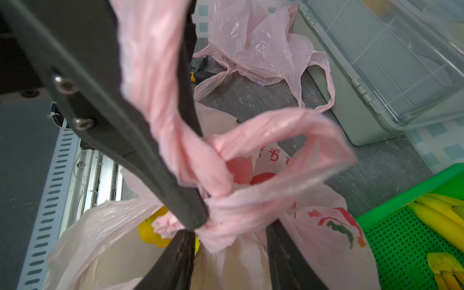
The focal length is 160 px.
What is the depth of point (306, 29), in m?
0.46
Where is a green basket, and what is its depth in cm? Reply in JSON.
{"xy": [402, 240], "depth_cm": 32.2}
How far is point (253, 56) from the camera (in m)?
0.44
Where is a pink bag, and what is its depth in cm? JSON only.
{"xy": [253, 45], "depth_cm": 44.9}
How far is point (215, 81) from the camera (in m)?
0.41
